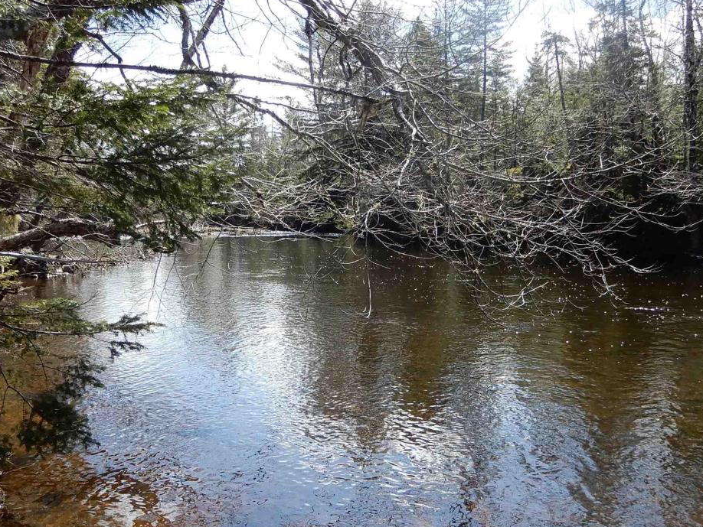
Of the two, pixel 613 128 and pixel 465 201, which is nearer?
pixel 465 201

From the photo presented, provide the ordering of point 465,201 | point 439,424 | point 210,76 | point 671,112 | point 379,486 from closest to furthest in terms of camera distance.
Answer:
point 210,76
point 465,201
point 379,486
point 439,424
point 671,112

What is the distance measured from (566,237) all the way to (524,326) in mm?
8991

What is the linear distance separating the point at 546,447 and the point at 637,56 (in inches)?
725

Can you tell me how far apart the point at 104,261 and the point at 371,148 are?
3.25 m

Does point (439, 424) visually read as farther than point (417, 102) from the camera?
Yes

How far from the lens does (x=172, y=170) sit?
3757 mm

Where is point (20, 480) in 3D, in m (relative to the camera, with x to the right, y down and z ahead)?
(-3.08, 2.03, 6.20)

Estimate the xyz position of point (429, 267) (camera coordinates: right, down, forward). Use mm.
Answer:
(2385, 134, 20896)

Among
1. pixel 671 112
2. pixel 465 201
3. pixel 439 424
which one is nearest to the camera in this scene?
pixel 465 201

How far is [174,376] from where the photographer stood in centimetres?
994

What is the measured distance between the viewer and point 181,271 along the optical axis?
20.7 metres

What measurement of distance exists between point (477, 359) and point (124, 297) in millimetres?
8335

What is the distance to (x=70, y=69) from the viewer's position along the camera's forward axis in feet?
17.3

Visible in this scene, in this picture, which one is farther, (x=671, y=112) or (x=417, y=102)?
(x=671, y=112)

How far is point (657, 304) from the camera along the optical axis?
14.9 m

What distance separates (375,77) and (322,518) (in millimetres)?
3666

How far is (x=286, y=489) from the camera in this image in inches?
249

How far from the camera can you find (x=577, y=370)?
33.1 feet

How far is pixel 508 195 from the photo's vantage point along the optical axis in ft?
15.8

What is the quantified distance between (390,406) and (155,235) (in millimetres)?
5252

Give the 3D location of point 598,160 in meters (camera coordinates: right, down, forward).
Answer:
(2.15, -0.90, 5.98)

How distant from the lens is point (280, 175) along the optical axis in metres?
5.43
